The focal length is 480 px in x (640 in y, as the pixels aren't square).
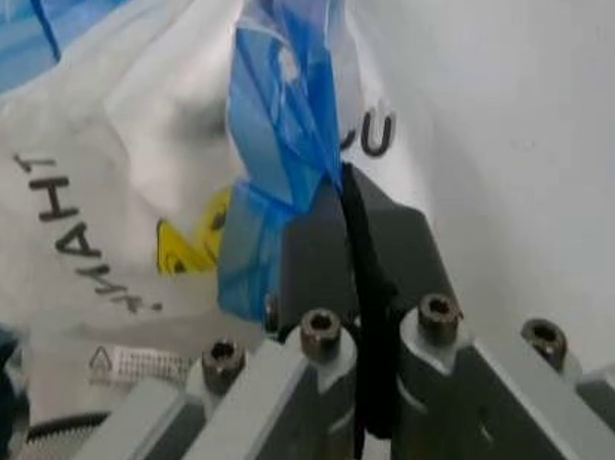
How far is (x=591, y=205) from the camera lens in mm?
450

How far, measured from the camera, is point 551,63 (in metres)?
0.452

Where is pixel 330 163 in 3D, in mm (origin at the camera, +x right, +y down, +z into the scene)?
(6, -13, 130)

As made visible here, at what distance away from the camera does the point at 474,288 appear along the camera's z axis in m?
0.477

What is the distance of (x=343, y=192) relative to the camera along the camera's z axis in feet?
0.418

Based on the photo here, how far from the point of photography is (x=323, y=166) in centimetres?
12.9

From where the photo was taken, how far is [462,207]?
47.7cm

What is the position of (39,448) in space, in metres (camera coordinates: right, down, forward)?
(-0.333, 0.203, 0.594)

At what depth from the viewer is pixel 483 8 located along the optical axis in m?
0.464

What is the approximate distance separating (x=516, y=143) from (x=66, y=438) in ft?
1.845

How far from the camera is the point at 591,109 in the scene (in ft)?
1.462

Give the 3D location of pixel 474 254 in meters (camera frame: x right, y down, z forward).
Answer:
(0.162, 0.018, 0.476)

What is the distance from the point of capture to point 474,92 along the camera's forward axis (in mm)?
470
